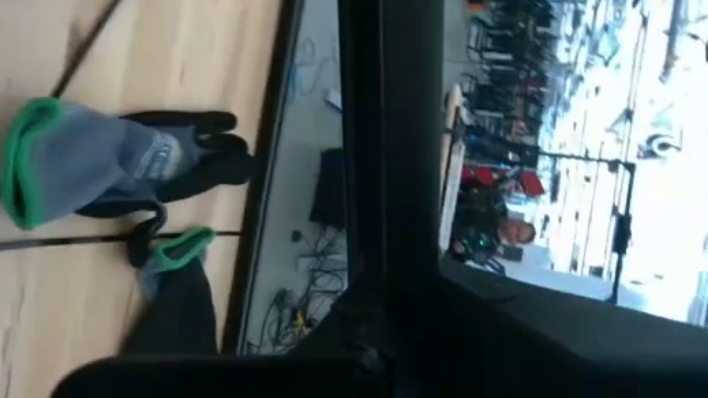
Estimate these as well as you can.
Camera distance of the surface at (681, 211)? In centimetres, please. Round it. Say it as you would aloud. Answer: Three hundred seven centimetres.
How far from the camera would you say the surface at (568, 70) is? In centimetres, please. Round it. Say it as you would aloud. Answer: Three hundred sixty-three centimetres.
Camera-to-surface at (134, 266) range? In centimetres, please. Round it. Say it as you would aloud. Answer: Thirty-four centimetres.
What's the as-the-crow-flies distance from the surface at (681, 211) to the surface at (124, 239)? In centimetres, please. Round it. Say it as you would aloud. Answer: Three hundred sixty-nine centimetres.
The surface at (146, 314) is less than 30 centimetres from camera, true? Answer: No.
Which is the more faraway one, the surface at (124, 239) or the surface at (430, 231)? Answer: The surface at (124, 239).
